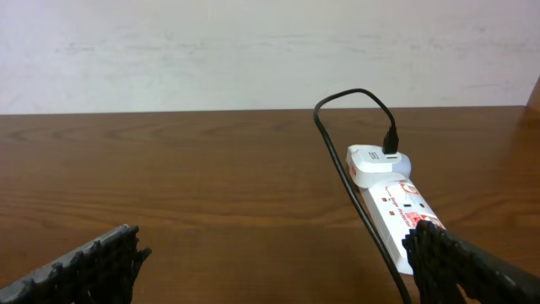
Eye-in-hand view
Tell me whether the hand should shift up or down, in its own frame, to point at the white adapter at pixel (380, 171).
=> Move down.
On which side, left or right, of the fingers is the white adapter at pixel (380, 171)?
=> right
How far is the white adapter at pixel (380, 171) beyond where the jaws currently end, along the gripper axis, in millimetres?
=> Something like 225 mm.
